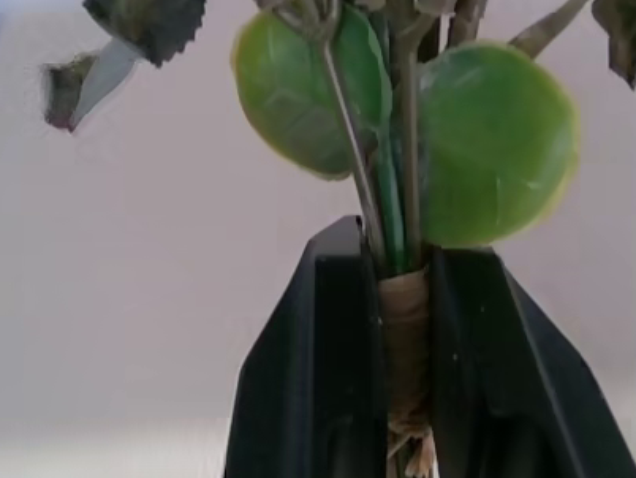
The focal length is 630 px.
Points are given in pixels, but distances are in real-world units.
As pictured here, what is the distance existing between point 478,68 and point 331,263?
0.031m

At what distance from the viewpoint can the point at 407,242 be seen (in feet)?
0.277

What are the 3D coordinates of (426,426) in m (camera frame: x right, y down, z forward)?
(0.015, 0.026, 0.088)

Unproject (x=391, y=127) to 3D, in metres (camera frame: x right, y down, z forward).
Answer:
(0.010, -0.015, 0.081)

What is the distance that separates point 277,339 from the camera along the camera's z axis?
72 millimetres

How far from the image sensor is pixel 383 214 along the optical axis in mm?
84

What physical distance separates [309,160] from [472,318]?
0.031 meters

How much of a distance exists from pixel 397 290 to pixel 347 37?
34 mm

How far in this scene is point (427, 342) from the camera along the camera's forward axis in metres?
0.085

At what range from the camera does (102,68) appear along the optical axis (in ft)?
0.335

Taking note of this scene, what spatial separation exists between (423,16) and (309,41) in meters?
0.015

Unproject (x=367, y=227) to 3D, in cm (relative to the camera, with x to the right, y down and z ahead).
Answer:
(0.7, -0.2, 8.6)

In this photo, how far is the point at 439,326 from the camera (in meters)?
0.081

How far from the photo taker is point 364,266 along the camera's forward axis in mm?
82

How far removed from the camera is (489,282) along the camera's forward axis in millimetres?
80

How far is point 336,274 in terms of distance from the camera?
0.080 metres
